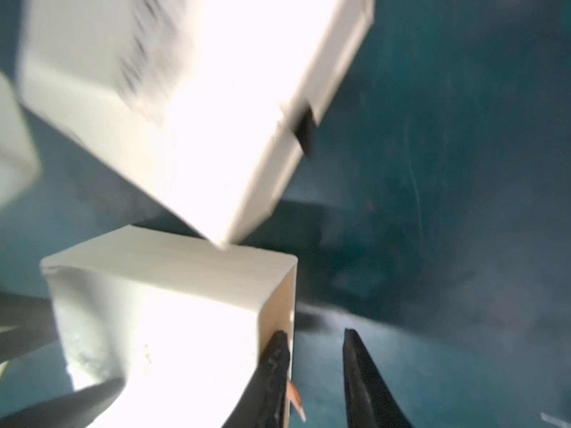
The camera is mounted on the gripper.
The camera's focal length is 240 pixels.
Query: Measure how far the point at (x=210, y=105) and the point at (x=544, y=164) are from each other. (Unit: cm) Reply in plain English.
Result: It's about 11.2 centimetres.
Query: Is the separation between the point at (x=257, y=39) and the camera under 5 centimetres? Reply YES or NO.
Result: NO
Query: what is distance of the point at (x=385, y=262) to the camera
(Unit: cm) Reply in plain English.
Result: I'd say 9.9 centimetres.
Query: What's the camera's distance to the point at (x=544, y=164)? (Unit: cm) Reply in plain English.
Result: Roughly 7.5 centimetres.
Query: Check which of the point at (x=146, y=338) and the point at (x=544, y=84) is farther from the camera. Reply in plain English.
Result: The point at (x=146, y=338) is the farther one.
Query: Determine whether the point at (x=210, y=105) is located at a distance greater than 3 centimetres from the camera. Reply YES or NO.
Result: YES
